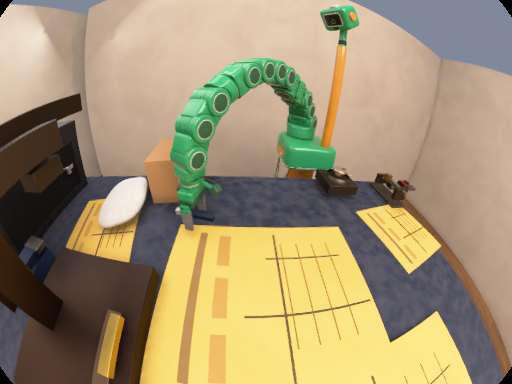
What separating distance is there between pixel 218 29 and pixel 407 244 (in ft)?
6.32

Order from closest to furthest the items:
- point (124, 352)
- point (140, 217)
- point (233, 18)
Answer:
1. point (124, 352)
2. point (140, 217)
3. point (233, 18)

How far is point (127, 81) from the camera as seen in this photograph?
4.131ft

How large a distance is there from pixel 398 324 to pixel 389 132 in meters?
2.22

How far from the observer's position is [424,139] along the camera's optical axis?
6.059 feet

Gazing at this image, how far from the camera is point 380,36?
1.15 metres

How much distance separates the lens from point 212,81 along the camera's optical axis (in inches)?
16.68

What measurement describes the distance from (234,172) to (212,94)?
1.54 meters

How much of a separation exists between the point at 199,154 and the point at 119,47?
71.25 inches

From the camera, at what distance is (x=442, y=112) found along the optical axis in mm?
1430

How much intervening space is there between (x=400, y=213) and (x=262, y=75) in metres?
0.86

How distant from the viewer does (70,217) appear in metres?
0.51

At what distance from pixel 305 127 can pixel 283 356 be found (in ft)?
3.24

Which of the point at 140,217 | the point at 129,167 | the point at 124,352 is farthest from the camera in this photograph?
the point at 129,167

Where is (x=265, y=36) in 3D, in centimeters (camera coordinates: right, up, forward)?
(8.1, 133.4, 121.2)

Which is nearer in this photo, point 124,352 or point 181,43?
point 124,352

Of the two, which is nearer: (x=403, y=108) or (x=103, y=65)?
(x=103, y=65)

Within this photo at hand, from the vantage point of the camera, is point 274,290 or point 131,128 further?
point 131,128

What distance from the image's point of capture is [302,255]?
50.9cm

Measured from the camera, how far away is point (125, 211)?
521mm

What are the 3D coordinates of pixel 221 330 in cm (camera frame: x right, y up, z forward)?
(-7.2, -29.0, 31.2)

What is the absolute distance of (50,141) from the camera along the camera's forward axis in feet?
0.60

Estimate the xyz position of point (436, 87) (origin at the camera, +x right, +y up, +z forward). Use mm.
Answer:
(2488, 1441, 1404)
